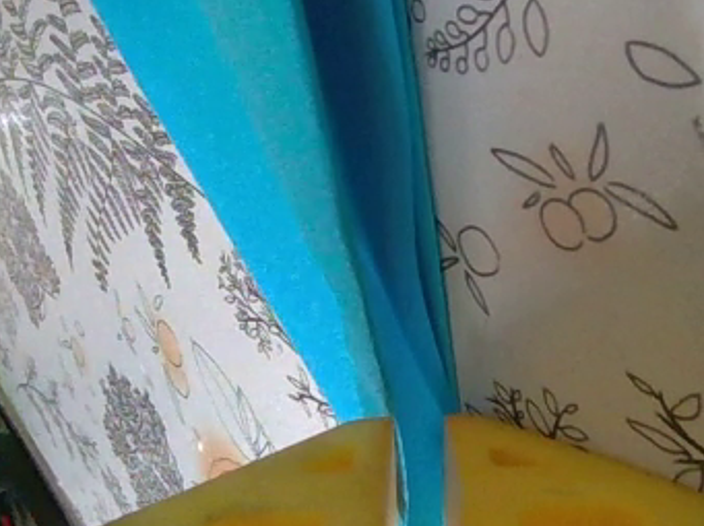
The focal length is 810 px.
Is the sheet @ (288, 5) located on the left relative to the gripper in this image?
Yes

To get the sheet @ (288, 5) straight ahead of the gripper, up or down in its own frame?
Move the gripper up.

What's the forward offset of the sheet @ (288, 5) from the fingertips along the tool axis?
1.0 cm from the fingertips.

